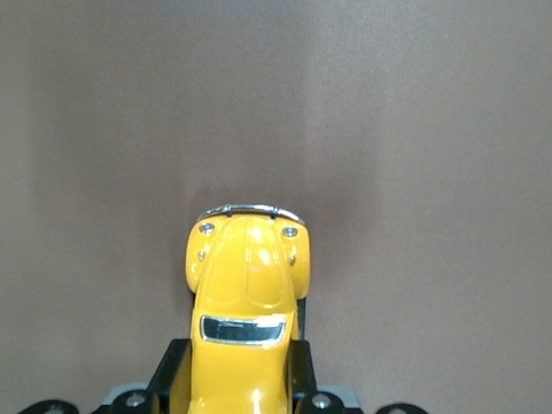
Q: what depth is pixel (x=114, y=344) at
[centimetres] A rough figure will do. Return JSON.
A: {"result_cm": 19}
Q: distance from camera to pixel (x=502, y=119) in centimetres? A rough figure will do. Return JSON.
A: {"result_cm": 17}
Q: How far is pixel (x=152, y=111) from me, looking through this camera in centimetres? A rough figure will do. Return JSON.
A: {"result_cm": 18}
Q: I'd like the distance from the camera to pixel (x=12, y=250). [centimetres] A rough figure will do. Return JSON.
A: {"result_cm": 18}
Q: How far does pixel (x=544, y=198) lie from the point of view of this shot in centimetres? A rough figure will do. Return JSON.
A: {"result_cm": 18}
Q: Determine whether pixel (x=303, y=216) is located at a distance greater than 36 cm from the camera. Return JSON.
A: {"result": false}
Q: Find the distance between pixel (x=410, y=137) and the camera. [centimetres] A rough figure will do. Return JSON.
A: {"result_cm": 18}
